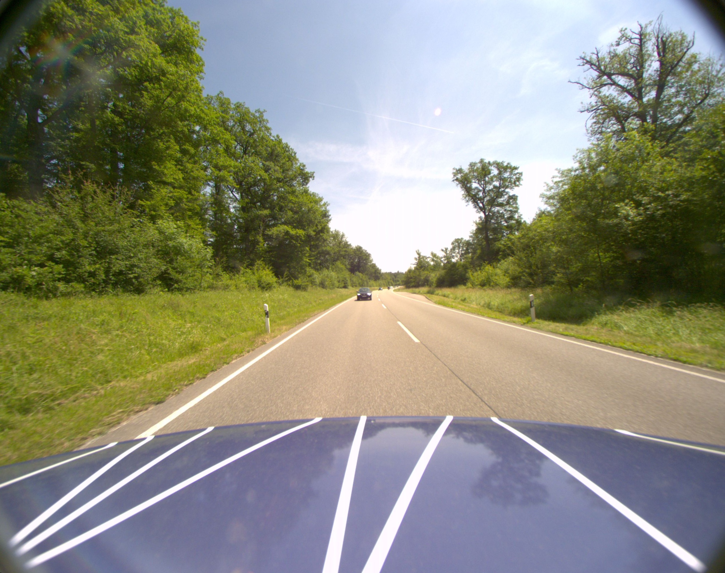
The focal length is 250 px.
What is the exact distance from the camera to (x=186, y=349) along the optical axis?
678 cm

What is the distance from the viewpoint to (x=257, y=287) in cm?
2379

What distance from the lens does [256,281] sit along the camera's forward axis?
79.0ft

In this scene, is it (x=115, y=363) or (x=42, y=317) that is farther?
(x=42, y=317)

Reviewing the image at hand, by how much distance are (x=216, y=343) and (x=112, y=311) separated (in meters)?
4.18

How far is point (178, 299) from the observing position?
12829 mm

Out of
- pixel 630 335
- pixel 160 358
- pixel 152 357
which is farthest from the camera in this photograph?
pixel 630 335

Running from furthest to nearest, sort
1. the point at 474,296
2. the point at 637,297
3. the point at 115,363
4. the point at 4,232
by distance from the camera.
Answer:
the point at 474,296 > the point at 637,297 > the point at 4,232 > the point at 115,363

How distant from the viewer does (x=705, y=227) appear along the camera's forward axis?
10399 millimetres

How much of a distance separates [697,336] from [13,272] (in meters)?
19.4

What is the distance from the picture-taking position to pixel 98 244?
10.00m

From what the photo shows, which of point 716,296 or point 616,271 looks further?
point 616,271

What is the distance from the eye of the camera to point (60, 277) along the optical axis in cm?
907

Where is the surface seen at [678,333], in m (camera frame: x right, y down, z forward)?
(8.50, 1.19, 6.88)

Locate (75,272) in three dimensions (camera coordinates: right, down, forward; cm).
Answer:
(-1095, -64, 968)

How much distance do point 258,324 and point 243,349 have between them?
4.37 metres

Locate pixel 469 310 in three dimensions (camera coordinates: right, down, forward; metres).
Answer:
(6.35, 1.30, 15.34)

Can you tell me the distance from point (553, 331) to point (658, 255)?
792 cm

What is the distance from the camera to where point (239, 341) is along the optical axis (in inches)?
346

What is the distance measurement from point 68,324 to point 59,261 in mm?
3972

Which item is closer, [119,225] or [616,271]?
[119,225]

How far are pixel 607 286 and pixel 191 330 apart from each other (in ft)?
69.6

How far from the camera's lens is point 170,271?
13460mm
